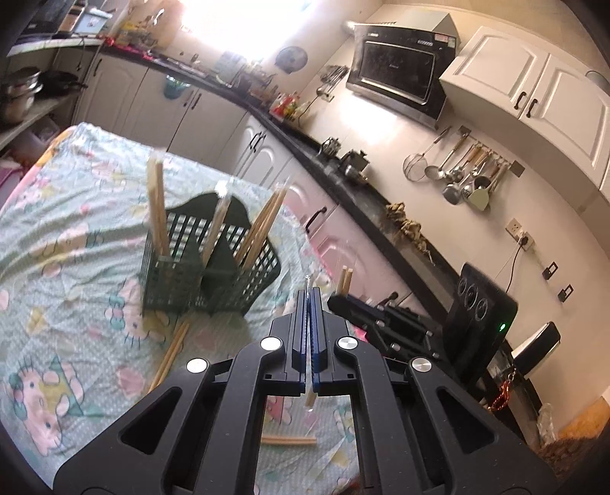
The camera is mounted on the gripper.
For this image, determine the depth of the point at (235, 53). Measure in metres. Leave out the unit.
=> 1.479
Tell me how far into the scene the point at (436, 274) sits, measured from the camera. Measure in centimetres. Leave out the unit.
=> 80.2
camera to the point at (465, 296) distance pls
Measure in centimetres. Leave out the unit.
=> 17.8
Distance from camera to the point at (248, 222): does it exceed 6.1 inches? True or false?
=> True
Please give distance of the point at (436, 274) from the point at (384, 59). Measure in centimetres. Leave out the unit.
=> 136.9
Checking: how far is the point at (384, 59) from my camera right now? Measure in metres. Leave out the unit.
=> 1.127
